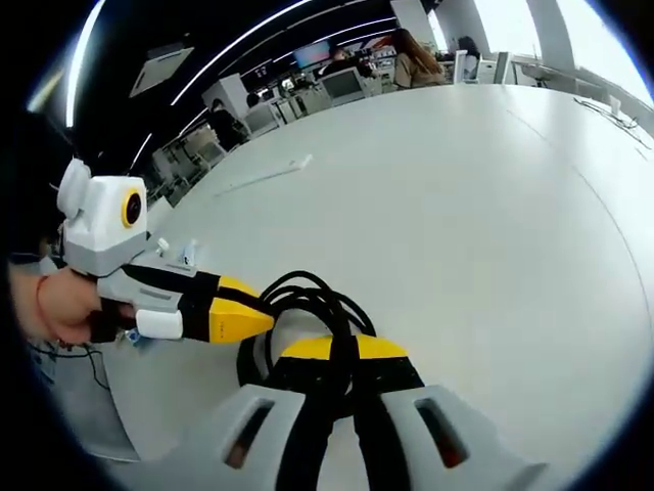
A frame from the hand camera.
- From the camera's point of view, is the point at (236, 78) more than 220 cm away? True or false?
- true
- Which of the point at (361, 233) and the point at (233, 333) is at the greater distance from the camera?
- In this photo, of the point at (361, 233) and the point at (233, 333), the more distant one is the point at (361, 233).
- Work out how far the point at (301, 305) is from the camera's viewpoint. (in cm)
- The z-distance from the camera to the point at (301, 305) is 15.3 cm.
- Let me check the distance from the point at (361, 233) to the point at (214, 209). (in cm)
- The real-world distance between the point at (361, 233) and the point at (214, 209) is approximately 39.5 cm.
